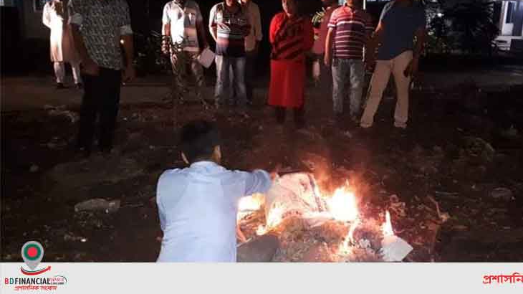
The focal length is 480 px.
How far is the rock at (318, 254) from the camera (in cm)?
348.6
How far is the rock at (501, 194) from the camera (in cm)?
464.5
